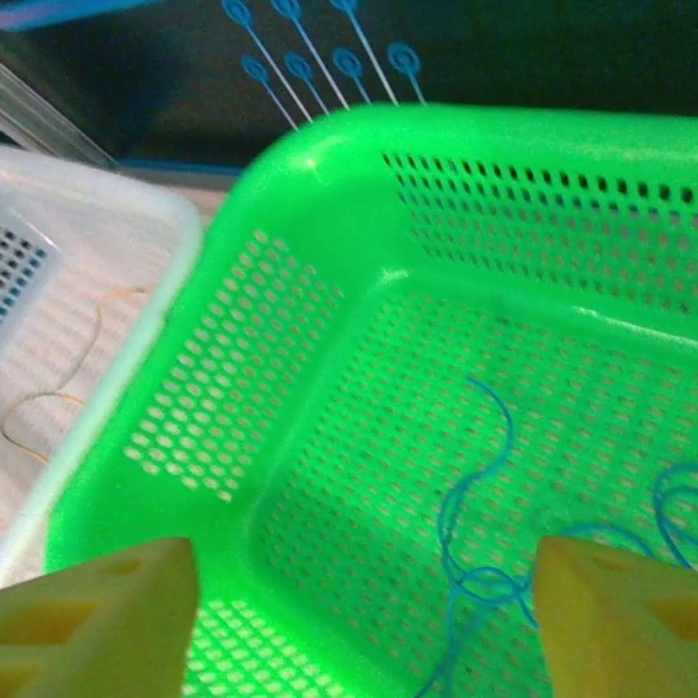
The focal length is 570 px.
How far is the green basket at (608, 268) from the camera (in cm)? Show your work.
True size ~ 24.0 cm
Opposite edges: (434, 106), (434, 666)
Apparent size = 666 - 106 = 560 px
Distance = focal length * true size / apparent size = 570 * 24.0 / 560 = 24.4 cm
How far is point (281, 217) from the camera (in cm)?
28.9
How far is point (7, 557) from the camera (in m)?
0.25
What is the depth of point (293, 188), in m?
0.28
